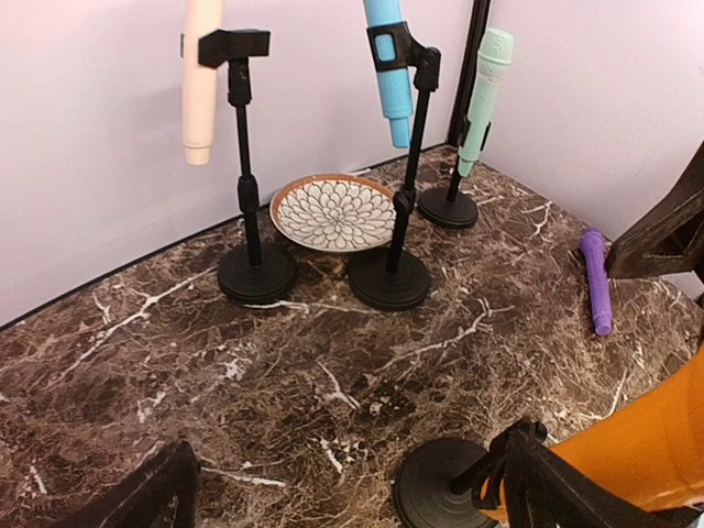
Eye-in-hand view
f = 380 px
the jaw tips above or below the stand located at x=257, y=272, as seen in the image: below
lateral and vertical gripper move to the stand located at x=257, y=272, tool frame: left 11.6 cm, down 11.8 cm
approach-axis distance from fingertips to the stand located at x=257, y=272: 37.8 cm
